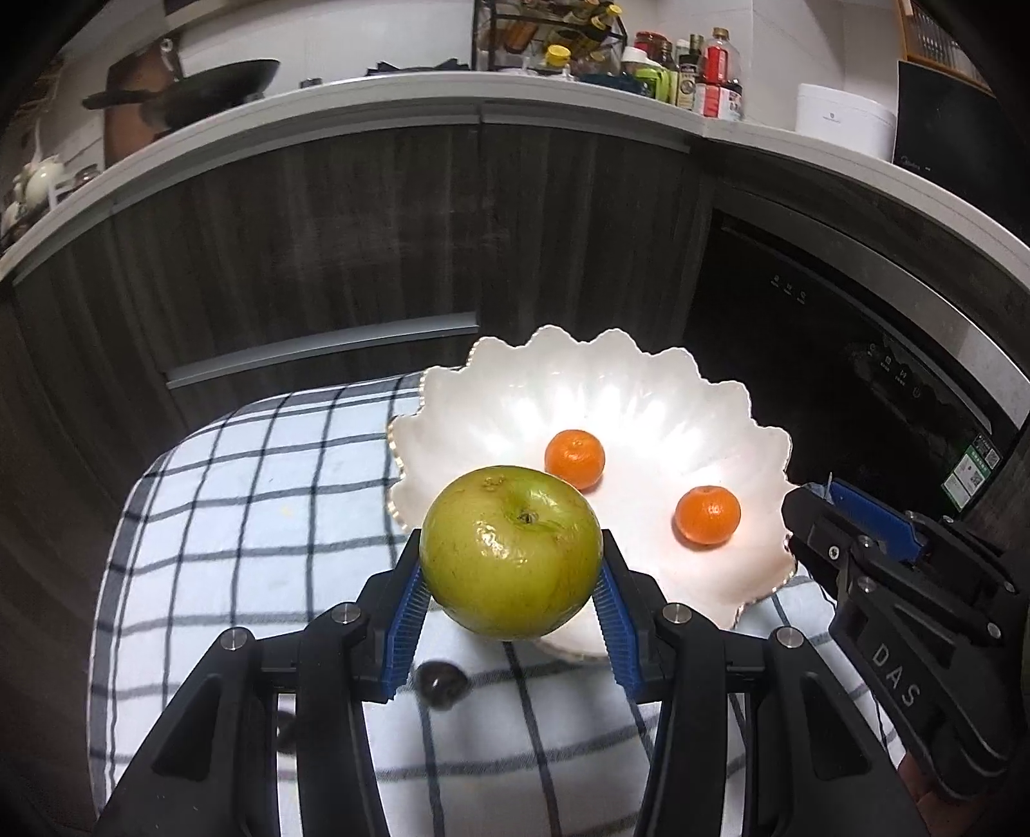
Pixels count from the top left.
**Question:** x, y, z in m of the green apple relative to the camera (x right, y down, z forward)?
**Answer:** (0.000, 0.024, 0.083)

